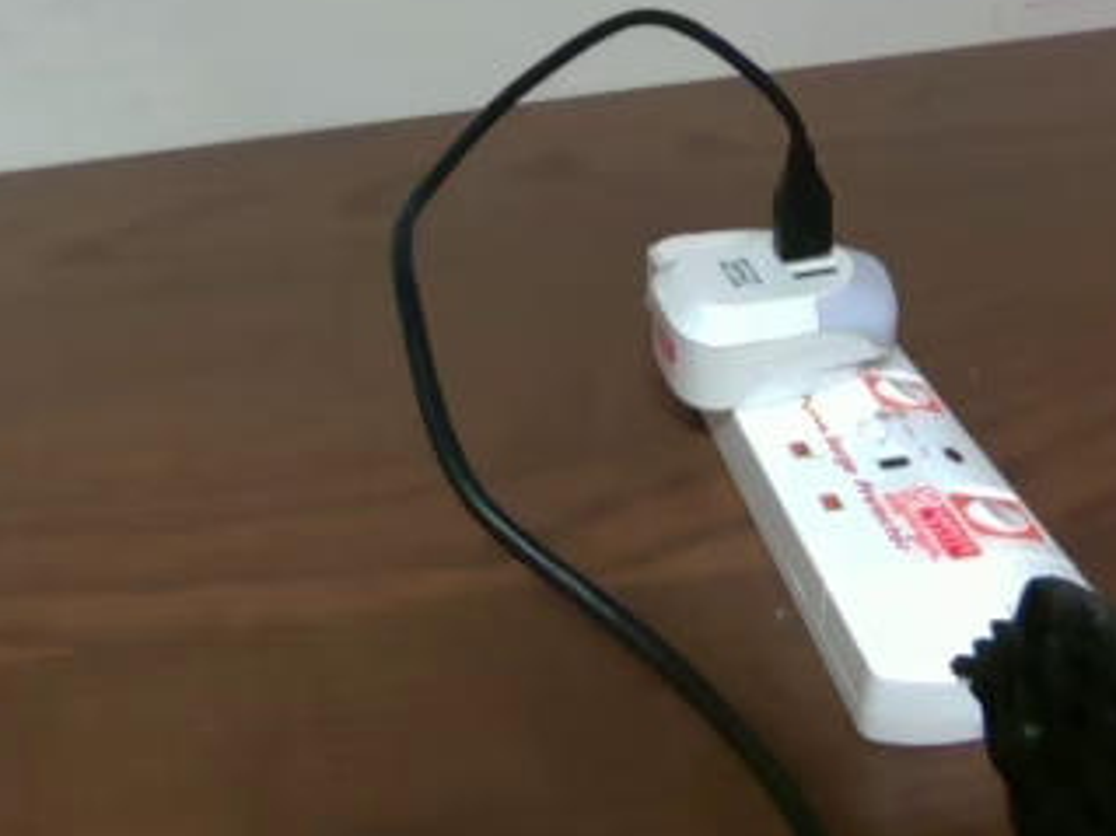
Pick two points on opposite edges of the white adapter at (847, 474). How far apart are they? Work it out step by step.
True size: about 6.6 cm
Edge pixels: (758, 523), (951, 417)
Apparent size = sqrt((951 - 758)^2 + (523 - 417)^2) = 220 px
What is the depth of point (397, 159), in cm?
58.0
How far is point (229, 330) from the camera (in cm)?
46.1
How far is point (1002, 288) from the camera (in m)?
0.42
